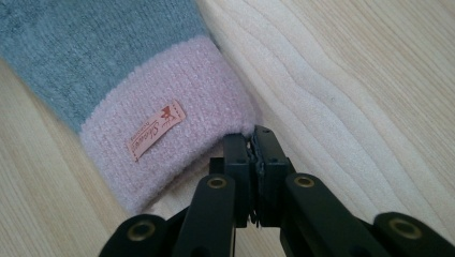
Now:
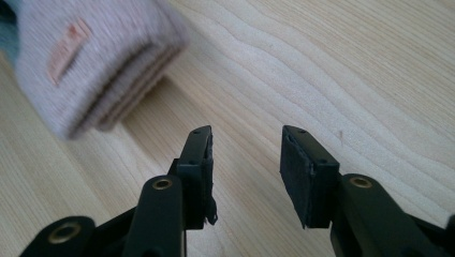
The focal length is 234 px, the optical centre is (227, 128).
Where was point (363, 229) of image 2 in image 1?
on the gripper
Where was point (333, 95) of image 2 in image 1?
[390, 172]
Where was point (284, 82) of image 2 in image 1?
[341, 147]
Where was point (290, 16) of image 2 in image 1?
[359, 67]
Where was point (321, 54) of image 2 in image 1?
[386, 121]
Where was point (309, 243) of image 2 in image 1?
out of view
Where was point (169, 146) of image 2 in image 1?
hidden
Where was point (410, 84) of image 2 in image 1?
out of view
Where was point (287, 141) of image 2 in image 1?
on the gripper
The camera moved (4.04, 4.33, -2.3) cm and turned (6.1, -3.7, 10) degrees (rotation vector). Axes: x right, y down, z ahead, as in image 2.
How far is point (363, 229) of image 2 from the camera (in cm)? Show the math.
Same point in image 1: it moves with the camera, so can't triangulate
Depth ≈ 5.3 cm
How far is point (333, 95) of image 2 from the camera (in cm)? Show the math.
Same point in image 1: (390, 172)
Lens distortion: small
Without the rotation = (390, 172) rotated by (-6.1, 3.7, -10) degrees = (425, 168)
Parallax in x = 425 − 333 = 92 px
Pixels from centre = 425 − 227 = 198 px
Depth = (focal length × move right − pixels from centre × move ahead) / parallax = (234 × 4.04 − 198 × (-2.3)) / 92 = (945.36 − (-455.4)) / 92 = 1400.76 / 92 = 15.2 cm
